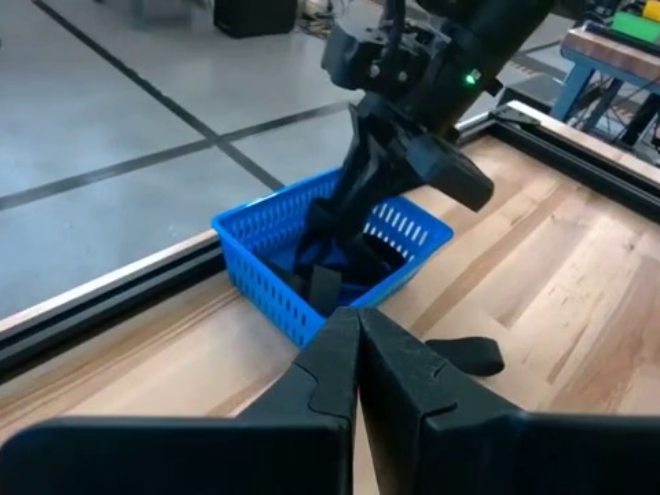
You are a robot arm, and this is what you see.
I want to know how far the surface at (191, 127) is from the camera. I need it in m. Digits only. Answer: 2.208
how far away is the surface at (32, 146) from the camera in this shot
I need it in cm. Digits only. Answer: 183.4
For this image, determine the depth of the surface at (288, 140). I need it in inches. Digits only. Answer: 90.5
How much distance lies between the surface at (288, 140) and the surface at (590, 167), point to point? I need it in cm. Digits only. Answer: 184.4
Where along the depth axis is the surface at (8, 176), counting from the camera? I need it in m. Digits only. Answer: 1.664
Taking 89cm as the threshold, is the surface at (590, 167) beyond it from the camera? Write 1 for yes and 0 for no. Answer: 0
